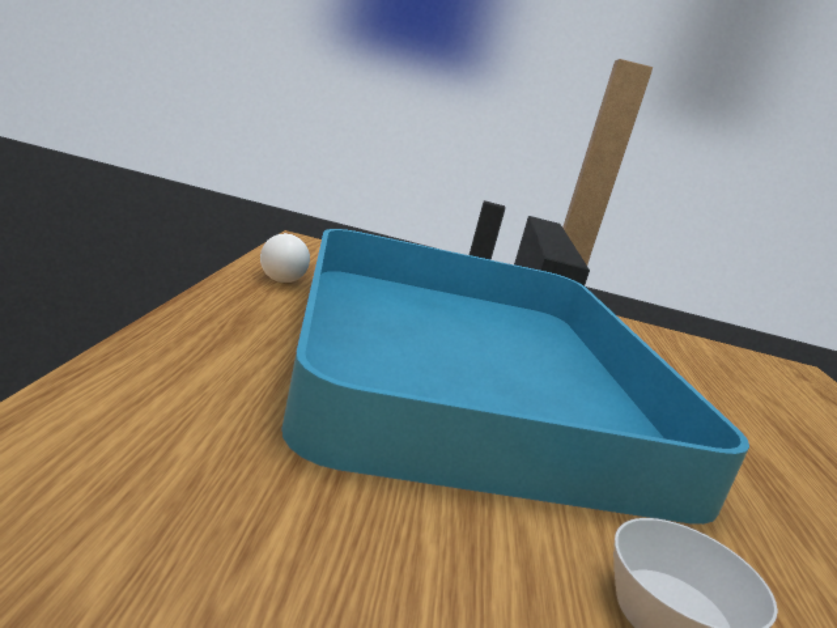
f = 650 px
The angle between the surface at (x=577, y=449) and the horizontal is 90 degrees.
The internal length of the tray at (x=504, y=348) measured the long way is 12.9 in.
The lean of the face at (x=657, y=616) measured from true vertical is 19 degrees.
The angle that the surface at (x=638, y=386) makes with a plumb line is 0 degrees.
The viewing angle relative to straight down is 72 degrees.
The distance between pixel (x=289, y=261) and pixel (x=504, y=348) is 7.7 in.
